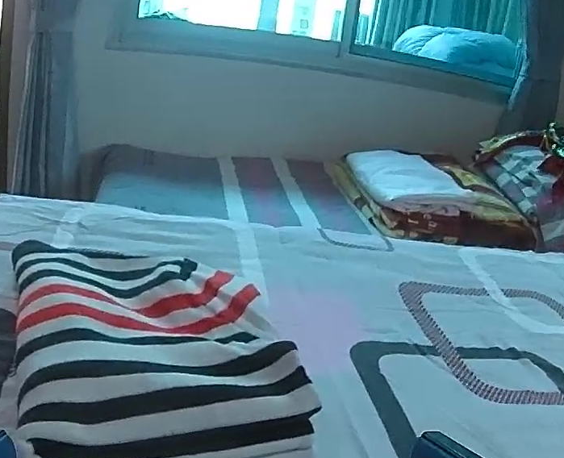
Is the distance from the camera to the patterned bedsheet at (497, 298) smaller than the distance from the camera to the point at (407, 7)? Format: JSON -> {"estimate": true}
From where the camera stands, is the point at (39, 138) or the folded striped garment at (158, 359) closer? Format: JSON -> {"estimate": "folded striped garment at (158, 359)"}
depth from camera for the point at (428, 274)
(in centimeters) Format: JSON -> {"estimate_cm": 80.3}
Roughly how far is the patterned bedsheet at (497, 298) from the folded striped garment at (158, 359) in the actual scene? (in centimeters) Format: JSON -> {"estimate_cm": 50.5}
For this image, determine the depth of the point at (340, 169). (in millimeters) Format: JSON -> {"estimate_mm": 2191}
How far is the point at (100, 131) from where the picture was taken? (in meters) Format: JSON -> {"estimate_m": 2.109}
